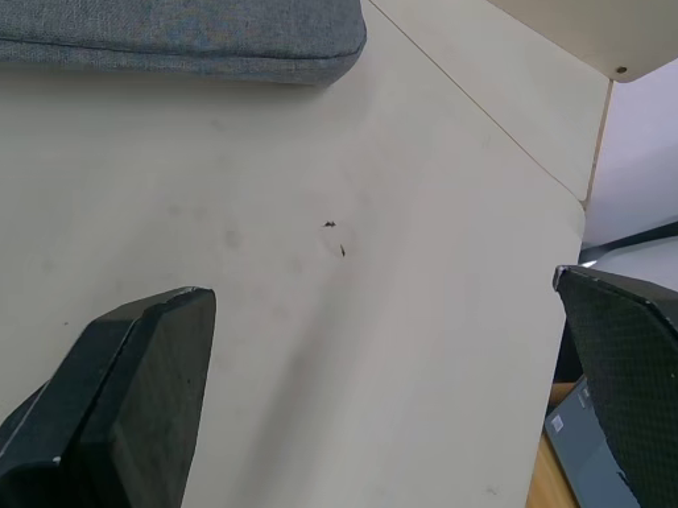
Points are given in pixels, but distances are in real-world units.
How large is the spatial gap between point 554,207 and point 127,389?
0.292 metres

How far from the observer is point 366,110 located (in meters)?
0.239

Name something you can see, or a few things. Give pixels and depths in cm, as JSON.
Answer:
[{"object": "laptop bag", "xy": [137, 3], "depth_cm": 15.2}]

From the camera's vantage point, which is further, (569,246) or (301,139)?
(569,246)

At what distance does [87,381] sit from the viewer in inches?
2.46

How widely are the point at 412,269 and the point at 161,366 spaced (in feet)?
0.534

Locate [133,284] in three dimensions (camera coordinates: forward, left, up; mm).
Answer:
(157, 63, -9)

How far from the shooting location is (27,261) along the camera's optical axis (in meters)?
0.143

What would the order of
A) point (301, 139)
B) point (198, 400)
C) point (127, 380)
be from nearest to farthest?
point (127, 380), point (198, 400), point (301, 139)

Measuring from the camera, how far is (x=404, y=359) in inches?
8.20

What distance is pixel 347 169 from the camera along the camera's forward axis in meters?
0.221

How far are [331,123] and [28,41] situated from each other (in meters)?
0.119

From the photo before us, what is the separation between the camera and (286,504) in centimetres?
16.4

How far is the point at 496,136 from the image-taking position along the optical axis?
0.295 meters

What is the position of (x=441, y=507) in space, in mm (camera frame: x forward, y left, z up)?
(197, -39, -96)

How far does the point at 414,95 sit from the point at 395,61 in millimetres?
20

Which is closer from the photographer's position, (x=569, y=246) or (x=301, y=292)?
(x=301, y=292)

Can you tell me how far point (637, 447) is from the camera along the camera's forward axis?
7.7cm
